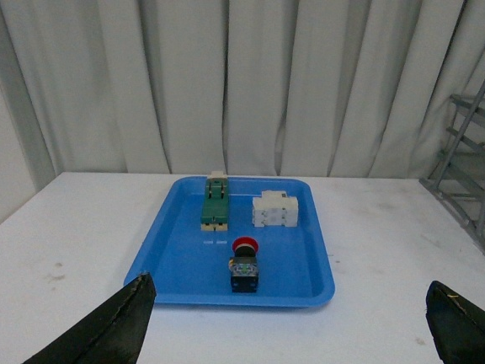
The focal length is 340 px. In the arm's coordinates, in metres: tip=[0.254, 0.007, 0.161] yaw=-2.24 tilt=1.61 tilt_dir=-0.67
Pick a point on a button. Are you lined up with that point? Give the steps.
Button: at (244, 268)
Spot straight below the gripper: below the picture
Gap right in the picture ≈ -0.017 m
Gap up in the picture ≈ 0.282 m
Picture right, in the arm's axes = (cos(yaw), sin(yaw)) = (cos(-2.24), sin(-2.24)) = (-0.620, -0.784)
Picture up, in the arm's axes = (-sin(yaw), cos(yaw)) = (0.784, -0.620)
Move = gap right × picture right + gap up × picture up = -0.017 × (-0.620, -0.784) + 0.282 × (0.784, -0.620) = (0.232, -0.162) m
Target = tip + move = (0.254, 0.007) + (0.232, -0.162) = (0.486, -0.155) m
Distance to move = √(0.232² + (-0.162)²) = 0.283 m
Lined up (within 0.02 m)? 0.283 ≥ 0.02, so no
